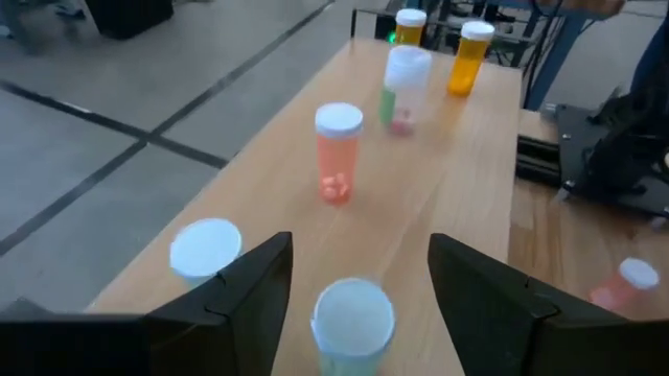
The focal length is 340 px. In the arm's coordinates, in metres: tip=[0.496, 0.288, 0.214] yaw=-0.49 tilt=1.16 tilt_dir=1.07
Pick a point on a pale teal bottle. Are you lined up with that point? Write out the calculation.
Pale teal bottle: pixel (353, 320)
Where the gripper would land, going straight down: (356, 341)
Gap right in the image ≈ -0.005 m
Gap up in the image ≈ -0.018 m (measured in the arm's xy plane; from this camera angle, the point appears above the landing spot)
Image right, in the arm's axes = (cos(yaw), sin(yaw)) = (cos(-0.49), sin(-0.49)) = (0.882, -0.471)
Image up, in the arm's axes = (-sin(yaw), cos(yaw)) = (0.471, 0.882)
Move = gap right × image right + gap up × image up = -0.005 × (0.882, -0.471) + (-0.018) × (0.471, 0.882) = (-0.013, -0.014) m
Goal = tip + move = (0.496, 0.288) + (-0.013, -0.014) = (0.483, 0.274) m
Length of the move = √((-0.013)² + (-0.014)²) = 0.019 m
Lined up (within 0.02 m)? 0.019 < 0.02, so yes
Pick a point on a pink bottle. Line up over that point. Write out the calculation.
Pink bottle: pixel (337, 151)
Where the gripper would land, going straight down: (356, 341)
Gap right in the image ≈ -0.010 m
Gap up in the image ≈ 0.091 m
Image right, in the arm's axes = (cos(yaw), sin(yaw)) = (cos(-0.49), sin(-0.49)) = (0.882, -0.471)
Image up, in the arm's axes = (-sin(yaw), cos(yaw)) = (0.471, 0.882)
Move = gap right × image right + gap up × image up = -0.010 × (0.882, -0.471) + 0.091 × (0.471, 0.882) = (0.034, 0.085) m
Goal = tip + move = (0.496, 0.288) + (0.034, 0.085) = (0.530, 0.373) m
Length of the move = √(0.034² + 0.085²) = 0.092 m
Lined up already (within 0.02 m)? 0.092 ≥ 0.02, so no
